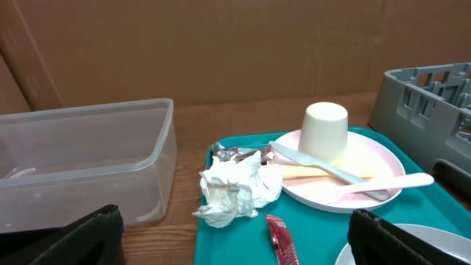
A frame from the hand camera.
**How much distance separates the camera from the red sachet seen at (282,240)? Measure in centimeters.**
24.6 centimeters

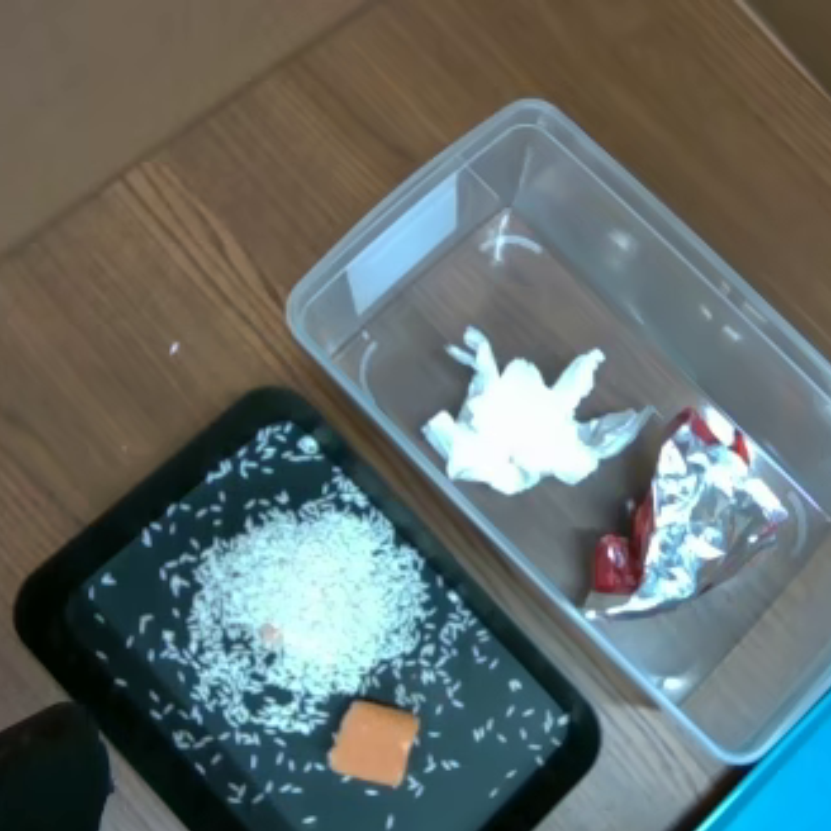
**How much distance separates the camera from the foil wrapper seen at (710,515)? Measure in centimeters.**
44.3 centimeters

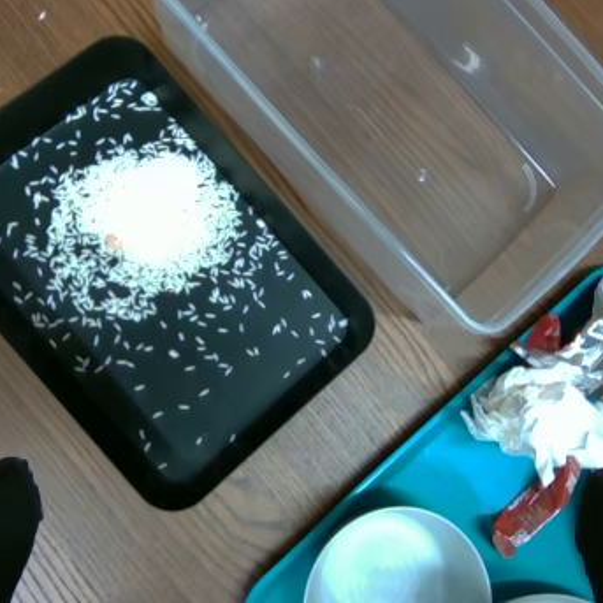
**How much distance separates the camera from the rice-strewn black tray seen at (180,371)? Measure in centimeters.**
39.2 centimeters

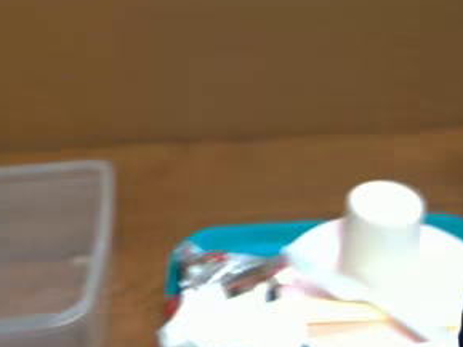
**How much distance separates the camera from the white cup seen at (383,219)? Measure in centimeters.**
40.4 centimeters

